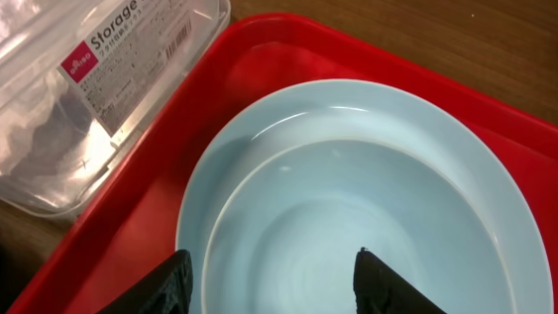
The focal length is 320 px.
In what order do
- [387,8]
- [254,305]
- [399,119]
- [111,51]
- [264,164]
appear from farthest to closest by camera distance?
[387,8] → [399,119] → [264,164] → [254,305] → [111,51]

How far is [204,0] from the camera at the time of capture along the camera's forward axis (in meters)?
0.182

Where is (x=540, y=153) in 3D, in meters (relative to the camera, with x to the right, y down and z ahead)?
(0.174, -0.003, 0.214)

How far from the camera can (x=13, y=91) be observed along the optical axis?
0.307 feet

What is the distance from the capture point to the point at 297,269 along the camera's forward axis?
0.170 m

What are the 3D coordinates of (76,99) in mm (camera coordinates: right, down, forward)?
(-78, -22, 121)

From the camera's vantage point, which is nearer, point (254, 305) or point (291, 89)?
point (254, 305)

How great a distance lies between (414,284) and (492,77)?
0.171m

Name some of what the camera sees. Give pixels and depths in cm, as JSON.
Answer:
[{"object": "unloaded plate", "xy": [258, 149], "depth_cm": 18.6}]

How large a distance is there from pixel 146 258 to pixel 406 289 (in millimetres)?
138

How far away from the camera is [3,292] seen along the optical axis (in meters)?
0.154

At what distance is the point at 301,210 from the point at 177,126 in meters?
0.088

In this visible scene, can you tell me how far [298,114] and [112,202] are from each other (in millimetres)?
115

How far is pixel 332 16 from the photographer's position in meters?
0.251

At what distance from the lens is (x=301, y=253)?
173 mm

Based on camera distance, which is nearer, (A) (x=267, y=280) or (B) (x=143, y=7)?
(B) (x=143, y=7)

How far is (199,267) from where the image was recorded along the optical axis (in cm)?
15.4

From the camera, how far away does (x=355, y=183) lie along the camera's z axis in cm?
19.2
